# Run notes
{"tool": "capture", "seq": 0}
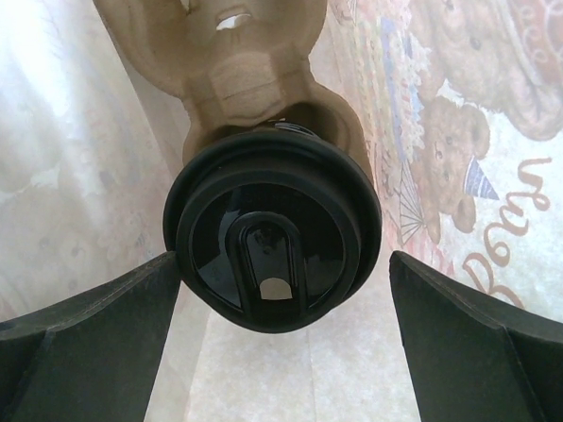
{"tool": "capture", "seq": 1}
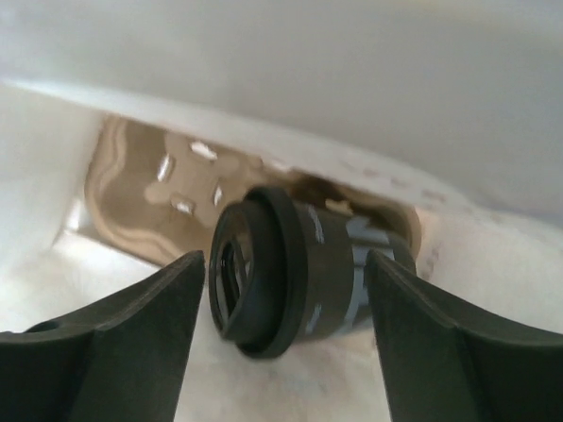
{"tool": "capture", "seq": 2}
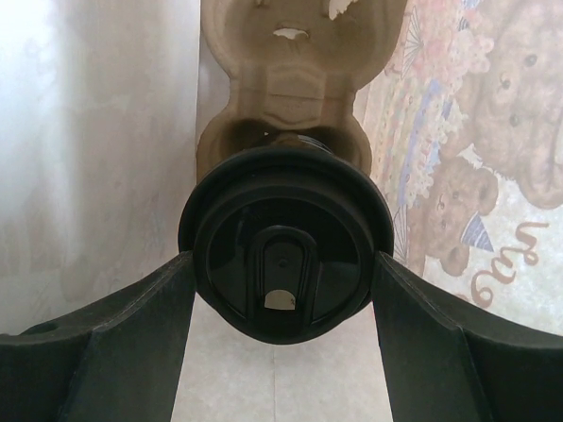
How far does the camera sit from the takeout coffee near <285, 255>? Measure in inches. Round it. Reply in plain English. Judging by eye, the takeout coffee near <285, 255> is 6 inches from the camera.
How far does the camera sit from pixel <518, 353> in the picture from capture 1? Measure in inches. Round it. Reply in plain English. The camera sees pixel <518, 353> in the picture from capture 1 at a depth of 2 inches.
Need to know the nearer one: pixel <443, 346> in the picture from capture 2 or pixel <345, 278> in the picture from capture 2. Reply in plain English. Between pixel <443, 346> in the picture from capture 2 and pixel <345, 278> in the picture from capture 2, the one that comes first in depth is pixel <443, 346> in the picture from capture 2.
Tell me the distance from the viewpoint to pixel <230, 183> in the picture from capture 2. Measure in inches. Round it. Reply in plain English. From the lens, pixel <230, 183> in the picture from capture 2 is about 6 inches away.
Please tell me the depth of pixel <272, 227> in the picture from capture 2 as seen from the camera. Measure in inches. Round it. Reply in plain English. Seen from the camera, pixel <272, 227> in the picture from capture 2 lies at a depth of 5 inches.
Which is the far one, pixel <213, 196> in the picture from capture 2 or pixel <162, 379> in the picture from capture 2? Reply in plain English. As for pixel <213, 196> in the picture from capture 2 and pixel <162, 379> in the picture from capture 2, the farther away is pixel <213, 196> in the picture from capture 2.
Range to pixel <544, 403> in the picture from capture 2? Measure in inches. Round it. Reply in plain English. The distance between the lens and pixel <544, 403> in the picture from capture 2 is 2 inches.
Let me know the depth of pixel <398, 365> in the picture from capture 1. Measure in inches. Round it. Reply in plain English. Pixel <398, 365> in the picture from capture 1 appears at a camera distance of 4 inches.
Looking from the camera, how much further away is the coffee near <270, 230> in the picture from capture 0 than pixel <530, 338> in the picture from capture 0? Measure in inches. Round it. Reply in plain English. The difference in camera distance, the coffee near <270, 230> in the picture from capture 0 minus pixel <530, 338> in the picture from capture 0, is 3 inches.
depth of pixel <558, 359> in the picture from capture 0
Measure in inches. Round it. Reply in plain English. Pixel <558, 359> in the picture from capture 0 appears at a camera distance of 2 inches.
